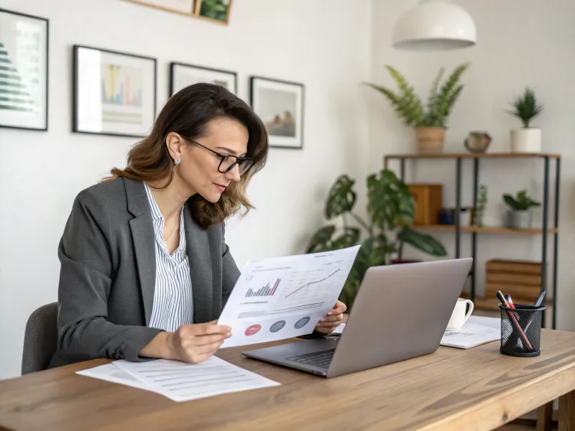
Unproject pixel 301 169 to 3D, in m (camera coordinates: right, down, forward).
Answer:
(0.09, -0.29, 4.51)

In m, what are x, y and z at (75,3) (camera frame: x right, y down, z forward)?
(-0.95, -0.95, 3.22)

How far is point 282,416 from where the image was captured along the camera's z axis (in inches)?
44.2

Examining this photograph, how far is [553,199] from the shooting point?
4.36 m

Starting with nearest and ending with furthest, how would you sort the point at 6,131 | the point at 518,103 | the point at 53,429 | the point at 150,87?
1. the point at 53,429
2. the point at 6,131
3. the point at 150,87
4. the point at 518,103

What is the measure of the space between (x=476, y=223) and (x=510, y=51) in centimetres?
109

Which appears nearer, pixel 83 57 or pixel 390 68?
pixel 83 57

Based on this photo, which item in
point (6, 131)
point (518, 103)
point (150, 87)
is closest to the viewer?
point (6, 131)

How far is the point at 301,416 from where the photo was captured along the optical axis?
113 centimetres

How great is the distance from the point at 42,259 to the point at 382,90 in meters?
2.42

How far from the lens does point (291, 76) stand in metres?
4.40

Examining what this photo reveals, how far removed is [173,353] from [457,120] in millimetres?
3643

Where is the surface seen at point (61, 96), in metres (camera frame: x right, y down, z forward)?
(-1.01, -0.53, 3.21)

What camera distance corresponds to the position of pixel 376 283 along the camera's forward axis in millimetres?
1345

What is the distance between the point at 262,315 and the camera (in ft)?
4.85

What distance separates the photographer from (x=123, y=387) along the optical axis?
126 cm

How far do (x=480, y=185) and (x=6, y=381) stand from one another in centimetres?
376

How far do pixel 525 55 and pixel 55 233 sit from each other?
9.75 feet

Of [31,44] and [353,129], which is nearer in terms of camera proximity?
[31,44]

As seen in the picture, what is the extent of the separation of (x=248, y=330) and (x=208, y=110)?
2.20 feet

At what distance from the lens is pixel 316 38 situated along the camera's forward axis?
4.58 meters

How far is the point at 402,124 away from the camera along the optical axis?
4.93 meters

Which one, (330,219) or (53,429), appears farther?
(330,219)
